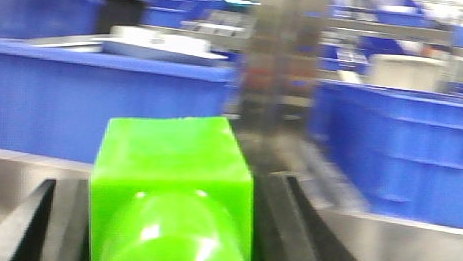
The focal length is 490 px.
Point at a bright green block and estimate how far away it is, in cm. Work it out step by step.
Location: (173, 163)
Opposite edges: (90, 224), (252, 224)
Span in the image = 252 - 90 = 162 px
Real span: about 3.1 cm
Distance = focal length * real span / span in the image = 490 * 3.1 / 162 = 9.4 cm
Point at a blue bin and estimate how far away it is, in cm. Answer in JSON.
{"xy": [104, 103], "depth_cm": 65.1}
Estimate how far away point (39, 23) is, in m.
1.134
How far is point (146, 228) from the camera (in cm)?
8.5
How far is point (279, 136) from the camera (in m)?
0.746
